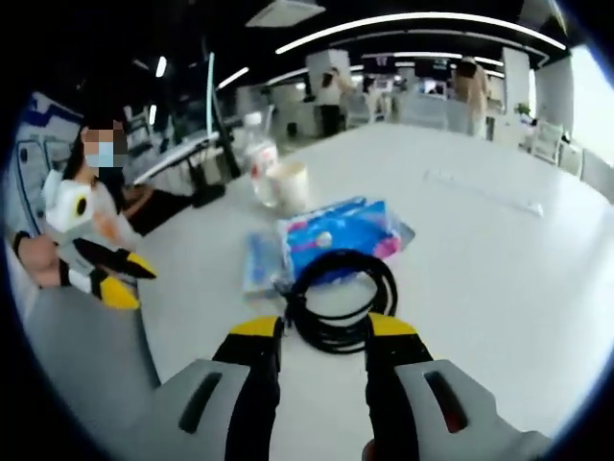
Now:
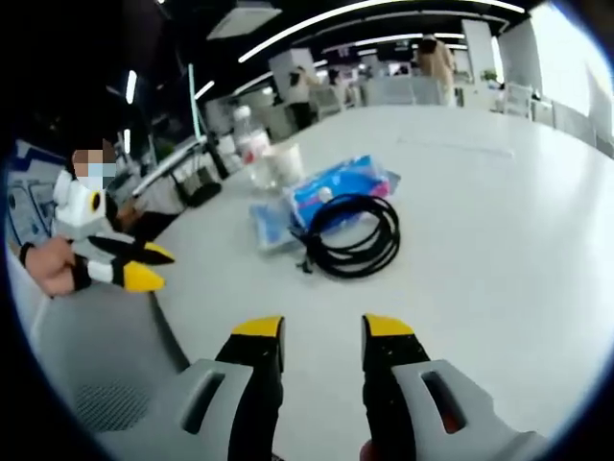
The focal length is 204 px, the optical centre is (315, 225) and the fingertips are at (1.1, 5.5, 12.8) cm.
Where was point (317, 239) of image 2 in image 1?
[301, 300]
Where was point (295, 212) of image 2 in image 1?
[284, 258]
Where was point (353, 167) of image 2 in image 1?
[363, 212]
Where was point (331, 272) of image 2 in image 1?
[311, 342]
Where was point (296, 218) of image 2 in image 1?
[285, 265]
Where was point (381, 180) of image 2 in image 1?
[392, 234]
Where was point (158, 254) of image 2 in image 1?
[140, 268]
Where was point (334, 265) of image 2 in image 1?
[316, 334]
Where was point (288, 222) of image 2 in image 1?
[278, 263]
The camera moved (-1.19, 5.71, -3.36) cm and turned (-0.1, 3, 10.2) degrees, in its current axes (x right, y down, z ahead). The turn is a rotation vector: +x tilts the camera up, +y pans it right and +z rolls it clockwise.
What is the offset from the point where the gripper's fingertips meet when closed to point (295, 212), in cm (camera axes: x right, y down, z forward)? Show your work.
In image 1: (284, 258)
Lens distortion: small
Without the rotation = (284, 258) rotated by (0.1, -3, -10.2) degrees = (279, 264)
Disparity in y = 264 − 212 = 52 px
Pixels from centre = 264 − 225 = 39 px
Depth = (focal length × move down − pixels from centre × move ahead) ÷ disparity = (204 × 5.71 − 39 × (-3.36)) ÷ 52 = (1164.84 − (-131.04)) ÷ 52 = 1295.88 ÷ 52 = 24.9 cm
Right of the camera = (x − centre x) × depth ÷ focal length = (295 − 315) × 24.9 ÷ 204 = -2.4 cm
Down from the camera = (y − centre y) × depth ÷ focal length = (212 − 225) × 24.9 ÷ 204 = -1.6 cm
From the fingertips = (right, down, depth) − fingertips = (-2.4, -1.6, 24.9) − (1.1, 5.5, 12.8) = (-3.5, -7.1, 12.1) cm
Between the fingers? no
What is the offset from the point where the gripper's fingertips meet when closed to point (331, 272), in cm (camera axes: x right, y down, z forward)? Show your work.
In image 1: (311, 342)
Lens distortion: too large to triangulate
Estimated depth ≈ 19.4 cm
Right of the camera = (x − centre x) × depth ÷ focal length = (331 − 315) × 19.4 ÷ 204 = 1.5 cm
Down from the camera = (y − centre y) × depth ÷ focal length = (272 − 225) × 19.4 ÷ 204 = 4.5 cm
From the fingertips = (right, down, depth) − fingertips = (1.5, 4.5, 19.4) − (1.1, 5.5, 12.8) = (0.4, -1.0, 6.6) cm
Between the fingers? no
